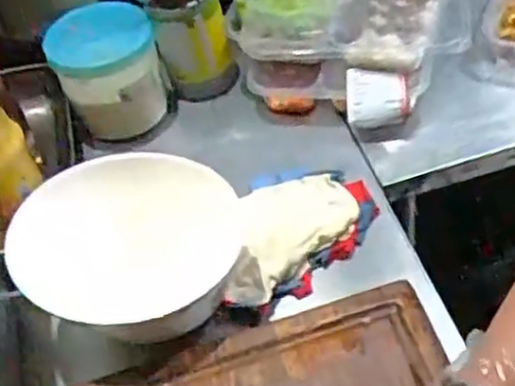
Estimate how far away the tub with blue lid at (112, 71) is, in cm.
73.7
